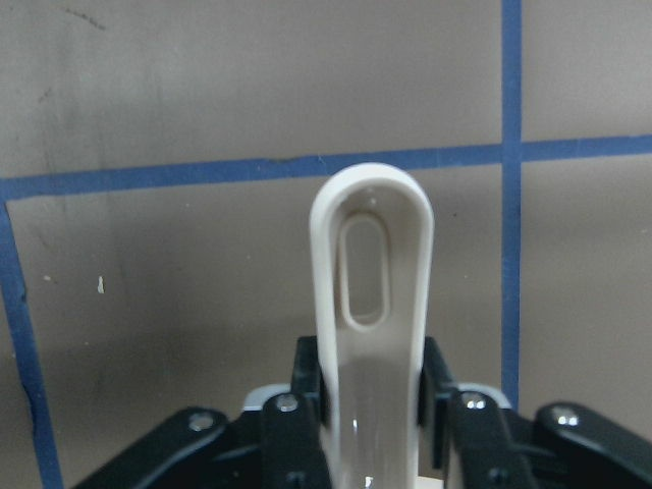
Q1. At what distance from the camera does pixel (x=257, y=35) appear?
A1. Roughly 21.0 cm from the viewpoint.

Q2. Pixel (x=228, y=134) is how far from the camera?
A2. I'd say 21.6 cm.

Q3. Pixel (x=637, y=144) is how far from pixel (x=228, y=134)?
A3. ~20.1 cm

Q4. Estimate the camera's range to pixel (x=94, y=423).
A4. The depth is 23.2 cm.

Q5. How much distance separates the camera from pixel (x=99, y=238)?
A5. It's 21.7 cm away.

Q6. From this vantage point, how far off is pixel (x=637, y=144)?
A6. Depth: 23.8 cm.

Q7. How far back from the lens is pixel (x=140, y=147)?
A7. It's roughly 21.2 cm from the lens.

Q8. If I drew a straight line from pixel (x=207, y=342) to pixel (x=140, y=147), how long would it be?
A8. The distance is about 9.6 cm.

